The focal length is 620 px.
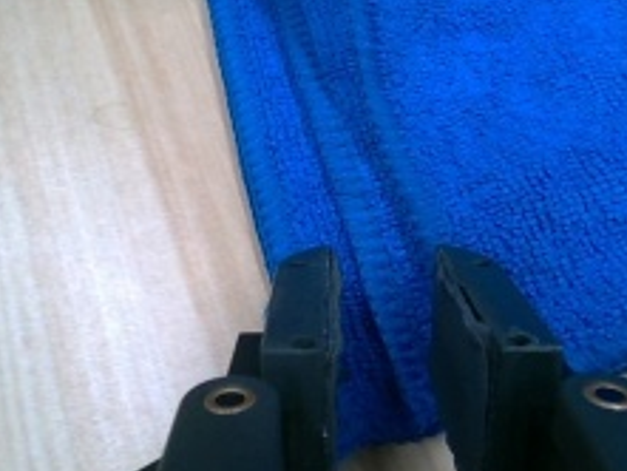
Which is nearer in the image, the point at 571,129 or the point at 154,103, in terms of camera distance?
the point at 571,129

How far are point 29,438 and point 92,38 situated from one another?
0.300 ft

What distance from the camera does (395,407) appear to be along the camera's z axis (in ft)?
0.30

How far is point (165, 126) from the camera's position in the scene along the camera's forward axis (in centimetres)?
13.6

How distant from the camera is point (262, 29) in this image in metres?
0.14

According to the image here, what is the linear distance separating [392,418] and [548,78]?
0.08 meters

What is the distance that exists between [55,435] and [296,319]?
0.190 ft

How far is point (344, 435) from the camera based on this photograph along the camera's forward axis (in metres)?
0.09

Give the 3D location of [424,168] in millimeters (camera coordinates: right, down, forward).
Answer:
(20, -12, 113)

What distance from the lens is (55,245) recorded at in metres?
0.12

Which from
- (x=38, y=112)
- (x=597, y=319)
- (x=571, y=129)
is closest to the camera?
(x=597, y=319)

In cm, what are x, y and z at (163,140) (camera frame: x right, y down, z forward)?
(-3.2, -2.0, 13.5)

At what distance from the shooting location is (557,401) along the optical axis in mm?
66

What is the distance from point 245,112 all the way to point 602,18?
0.08 m

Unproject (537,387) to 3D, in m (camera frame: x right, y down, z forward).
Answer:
(0.026, 0.017, 0.069)

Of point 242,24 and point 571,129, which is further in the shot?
point 242,24

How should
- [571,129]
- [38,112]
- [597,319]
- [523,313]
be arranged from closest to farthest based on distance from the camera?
[523,313] < [597,319] < [571,129] < [38,112]

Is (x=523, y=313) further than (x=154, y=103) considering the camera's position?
No

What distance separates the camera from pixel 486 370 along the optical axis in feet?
0.23

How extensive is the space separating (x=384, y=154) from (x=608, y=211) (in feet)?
0.13

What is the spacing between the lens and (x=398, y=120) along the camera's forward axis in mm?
121

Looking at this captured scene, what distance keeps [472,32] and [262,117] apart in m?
0.05

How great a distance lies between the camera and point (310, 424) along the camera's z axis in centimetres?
6.9
